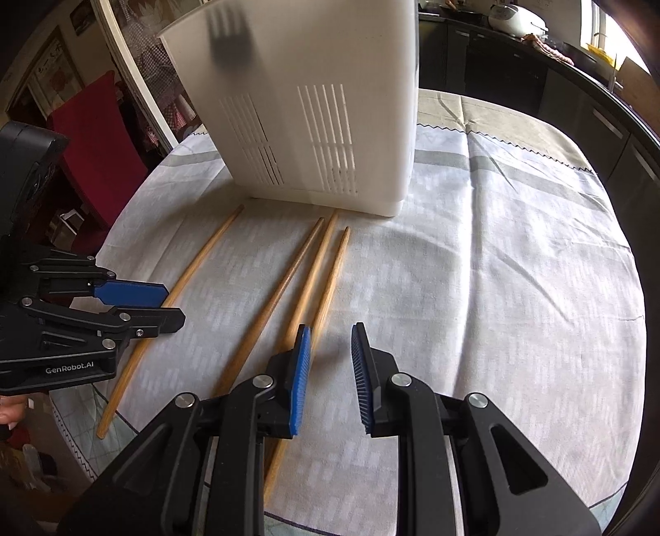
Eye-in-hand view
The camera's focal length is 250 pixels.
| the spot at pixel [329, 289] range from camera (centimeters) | 14.8 |
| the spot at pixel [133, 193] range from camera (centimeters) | 83.7 |
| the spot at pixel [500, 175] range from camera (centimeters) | 17.4 |
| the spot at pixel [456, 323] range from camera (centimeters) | 12.6 |
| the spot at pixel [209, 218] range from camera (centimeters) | 20.2 |
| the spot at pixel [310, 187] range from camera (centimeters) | 16.6 |
